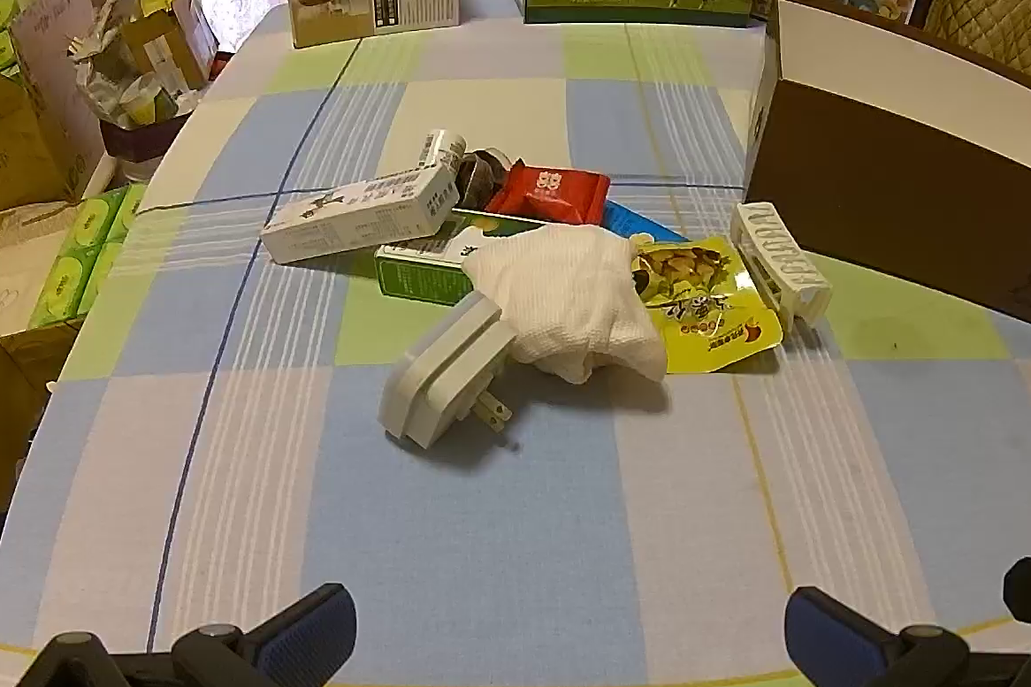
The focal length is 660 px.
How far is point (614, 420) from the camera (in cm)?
33.5
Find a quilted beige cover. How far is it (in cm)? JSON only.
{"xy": [998, 6], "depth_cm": 65.8}
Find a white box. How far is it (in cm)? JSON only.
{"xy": [404, 206], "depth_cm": 33.2}
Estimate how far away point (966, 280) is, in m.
0.41
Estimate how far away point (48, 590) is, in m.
0.25
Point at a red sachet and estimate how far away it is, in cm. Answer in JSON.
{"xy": [542, 194], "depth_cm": 37.9}
